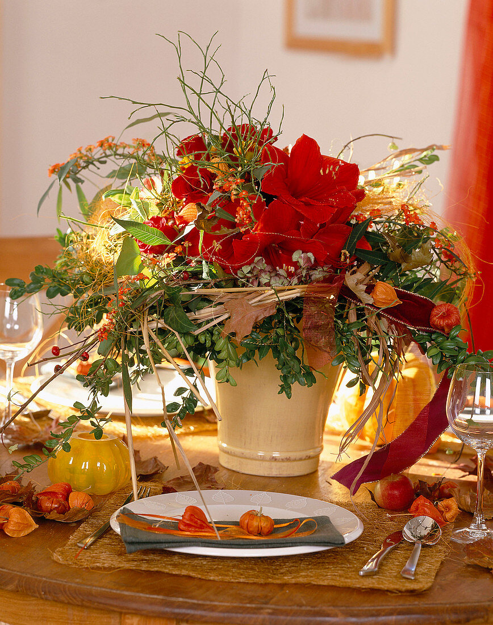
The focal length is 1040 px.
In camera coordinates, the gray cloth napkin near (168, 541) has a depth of 110 centimetres.
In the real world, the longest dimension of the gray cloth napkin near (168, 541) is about 24 centimetres.
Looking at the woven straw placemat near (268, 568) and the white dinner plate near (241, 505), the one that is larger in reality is the woven straw placemat.
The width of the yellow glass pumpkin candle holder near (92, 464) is 10 centimetres.
